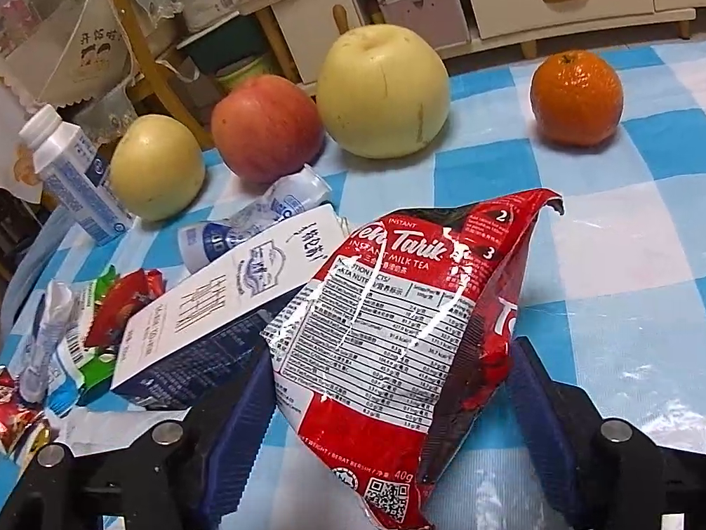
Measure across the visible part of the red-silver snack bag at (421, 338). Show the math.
Physical size: about 6.1 cm
Edges: (307, 284), (504, 377)
Size in pixels = sqrt((504 - 307)^2 + (377 - 284)^2) = 218 px
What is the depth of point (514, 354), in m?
0.11
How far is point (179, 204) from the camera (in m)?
0.30
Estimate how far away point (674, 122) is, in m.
0.20
